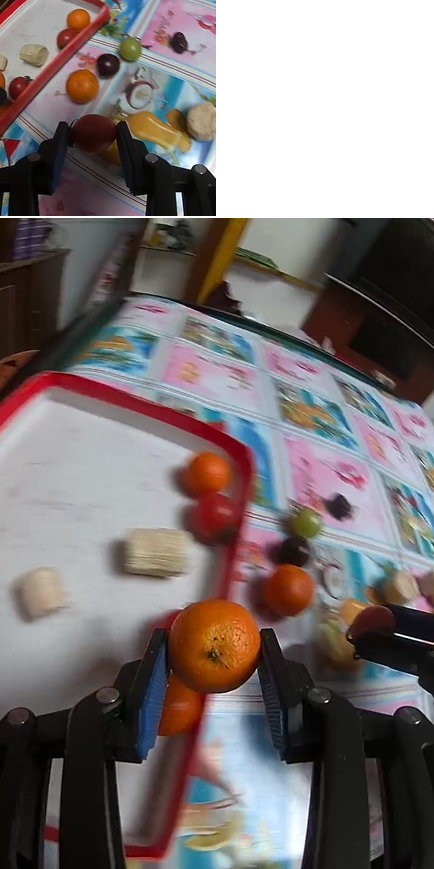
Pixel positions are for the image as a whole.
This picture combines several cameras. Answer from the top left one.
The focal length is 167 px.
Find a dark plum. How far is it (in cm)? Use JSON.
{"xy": [108, 65], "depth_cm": 17.8}
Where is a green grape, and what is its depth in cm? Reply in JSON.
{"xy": [130, 49], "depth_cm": 17.9}
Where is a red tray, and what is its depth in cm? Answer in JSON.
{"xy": [50, 69], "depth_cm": 19.7}
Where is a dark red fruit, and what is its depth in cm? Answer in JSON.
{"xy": [94, 133], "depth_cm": 10.9}
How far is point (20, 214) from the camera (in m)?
0.04
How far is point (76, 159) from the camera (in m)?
0.16
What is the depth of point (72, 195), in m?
0.14
